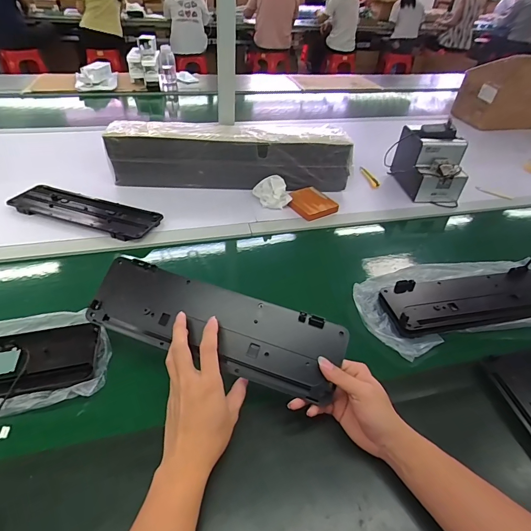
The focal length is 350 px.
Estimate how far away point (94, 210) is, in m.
0.794
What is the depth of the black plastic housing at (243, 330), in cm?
47.8
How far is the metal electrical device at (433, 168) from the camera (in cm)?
94.6
